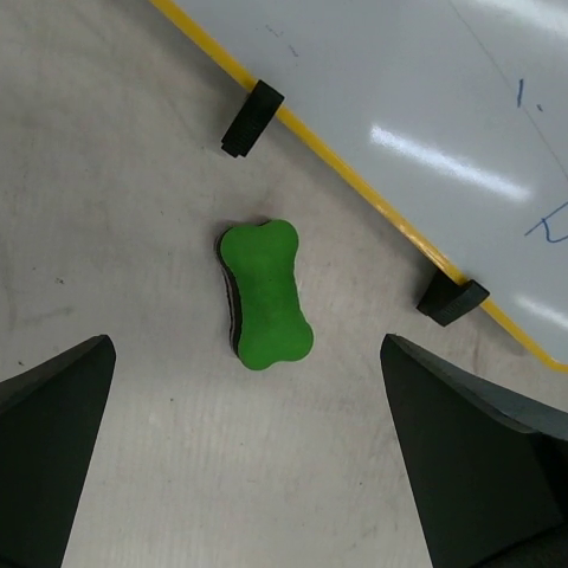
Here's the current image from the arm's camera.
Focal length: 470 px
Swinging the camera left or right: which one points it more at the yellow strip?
left
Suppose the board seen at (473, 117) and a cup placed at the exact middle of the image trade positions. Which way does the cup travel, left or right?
right
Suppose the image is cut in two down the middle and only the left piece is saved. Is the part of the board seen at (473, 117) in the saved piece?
no
